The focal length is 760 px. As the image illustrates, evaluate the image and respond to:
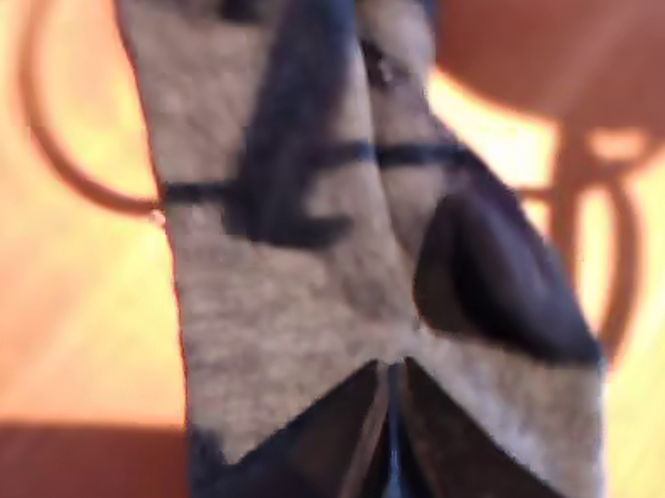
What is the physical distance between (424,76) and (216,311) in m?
0.064

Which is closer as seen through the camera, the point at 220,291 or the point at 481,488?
the point at 481,488

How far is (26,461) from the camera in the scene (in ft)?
0.460

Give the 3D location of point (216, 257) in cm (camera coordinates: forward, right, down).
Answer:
(15.1, -2.3, 0.2)

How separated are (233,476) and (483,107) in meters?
0.089

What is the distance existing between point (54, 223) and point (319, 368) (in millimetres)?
57

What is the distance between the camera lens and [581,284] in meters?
0.155

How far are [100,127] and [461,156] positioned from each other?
72 mm

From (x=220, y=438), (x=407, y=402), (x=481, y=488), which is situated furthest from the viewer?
(x=220, y=438)

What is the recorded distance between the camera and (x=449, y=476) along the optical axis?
0.090m

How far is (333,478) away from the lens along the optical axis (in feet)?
0.300

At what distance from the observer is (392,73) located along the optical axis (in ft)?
0.515

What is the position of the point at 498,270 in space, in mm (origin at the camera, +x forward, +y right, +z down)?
(151, 33, 4)

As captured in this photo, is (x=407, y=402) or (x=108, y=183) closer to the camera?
(x=407, y=402)

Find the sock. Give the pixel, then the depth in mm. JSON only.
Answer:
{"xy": [269, 259], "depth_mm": 151}

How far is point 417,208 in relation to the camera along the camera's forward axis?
0.508 feet

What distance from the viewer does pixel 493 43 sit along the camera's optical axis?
0.527 feet

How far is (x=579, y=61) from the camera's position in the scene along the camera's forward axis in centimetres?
16.2
